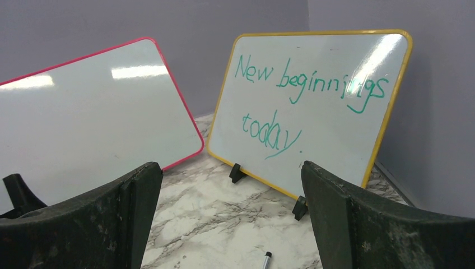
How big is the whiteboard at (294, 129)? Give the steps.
Actual span ≈ 27.8 cm
Opposite edges: (275, 188), (327, 32)
Span in pixels = √((327 - 275)² + (188 - 32)²) = 164 px
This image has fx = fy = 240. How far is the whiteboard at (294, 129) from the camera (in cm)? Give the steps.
Depth = focal length × actual span / span in pixels = 240 × 27.8 / 164 = 40.7 cm
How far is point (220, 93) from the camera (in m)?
0.560
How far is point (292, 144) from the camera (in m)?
0.419
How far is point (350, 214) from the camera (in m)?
0.085
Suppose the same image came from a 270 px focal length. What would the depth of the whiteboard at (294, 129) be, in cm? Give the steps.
Depth = focal length × actual span / span in pixels = 270 × 27.8 / 164 = 45.8 cm
